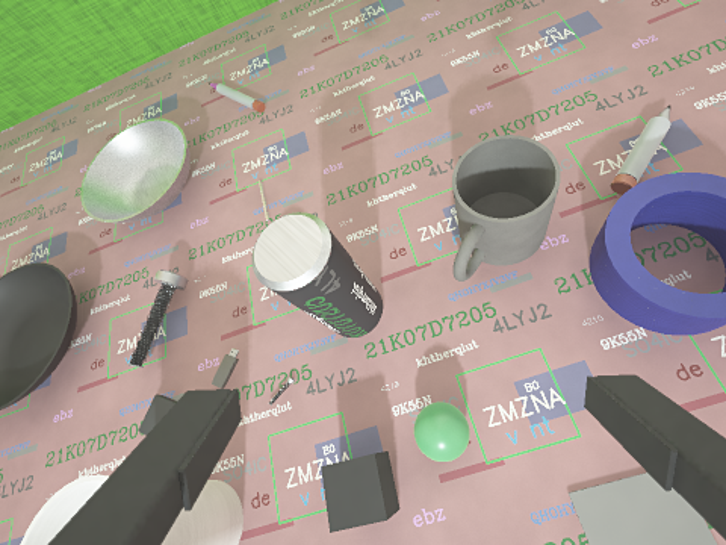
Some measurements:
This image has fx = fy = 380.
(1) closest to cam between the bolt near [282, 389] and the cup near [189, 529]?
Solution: Going with the cup.
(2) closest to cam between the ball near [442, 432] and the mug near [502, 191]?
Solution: Going with the ball.
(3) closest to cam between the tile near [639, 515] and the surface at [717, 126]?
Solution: Going with the tile near [639, 515].
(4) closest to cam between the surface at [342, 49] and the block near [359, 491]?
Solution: Going with the block near [359, 491].
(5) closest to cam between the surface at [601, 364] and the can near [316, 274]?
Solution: Going with the can near [316, 274].
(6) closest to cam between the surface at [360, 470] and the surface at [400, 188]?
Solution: Going with the surface at [360, 470].
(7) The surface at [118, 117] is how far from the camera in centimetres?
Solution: The camera is 58.0 centimeters from the surface at [118, 117].
